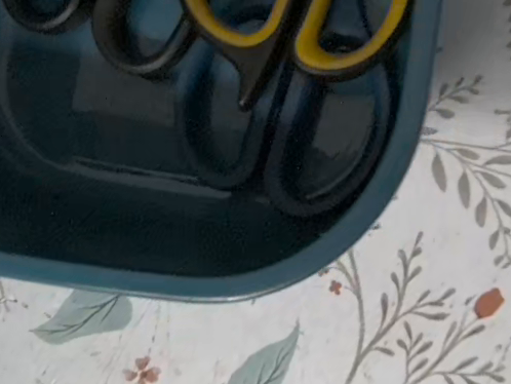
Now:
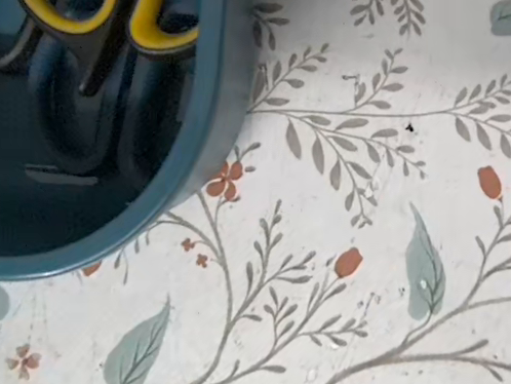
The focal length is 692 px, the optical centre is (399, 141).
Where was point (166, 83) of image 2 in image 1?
[316, 102]
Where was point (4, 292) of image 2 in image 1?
[127, 301]
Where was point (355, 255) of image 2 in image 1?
[496, 296]
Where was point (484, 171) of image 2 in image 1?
out of view
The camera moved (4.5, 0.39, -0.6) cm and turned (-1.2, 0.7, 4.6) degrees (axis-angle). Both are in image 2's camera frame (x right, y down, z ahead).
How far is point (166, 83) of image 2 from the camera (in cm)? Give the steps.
Match in image 1: (316, 102)
Lens distortion: small
Corrected for the turn = (316, 102) rotated by (1.2, -0.7, -4.6) degrees = (304, 95)
Disparity in x = 304 - 166 = 138 px
Pixels from centre = 304 - 399 = -95 px
Depth = (focal length × move right - pixels from centre × move ahead) / disparity = (692 × 4.5 - (-95) × (-0.6)) / 138 = (3114 - 57) / 138 = 3057 / 138 = 22.2 cm
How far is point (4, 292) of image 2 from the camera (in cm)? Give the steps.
Match in image 1: (127, 301)
Lens distortion: small, but non-square pixels can throw off triangulation
Depth by eye ≈ 23.1 cm
